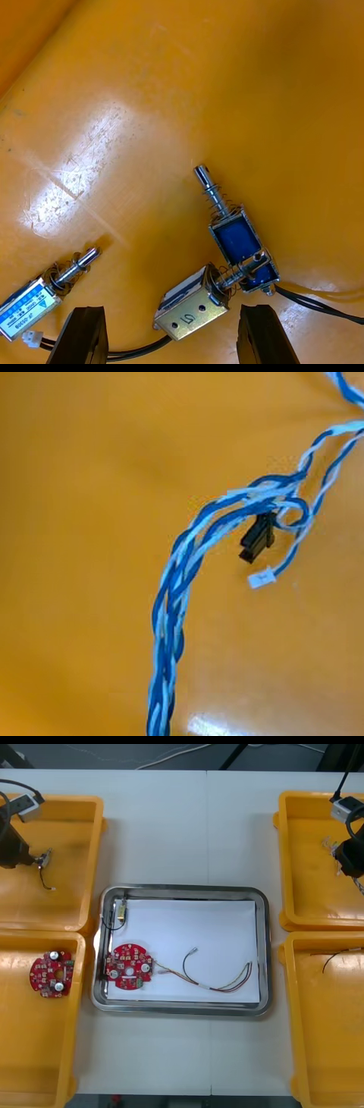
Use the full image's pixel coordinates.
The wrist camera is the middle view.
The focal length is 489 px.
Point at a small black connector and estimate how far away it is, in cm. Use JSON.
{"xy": [258, 537], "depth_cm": 16.2}
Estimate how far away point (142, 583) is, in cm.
17.1
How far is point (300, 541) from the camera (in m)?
0.163
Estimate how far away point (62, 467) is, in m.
0.158
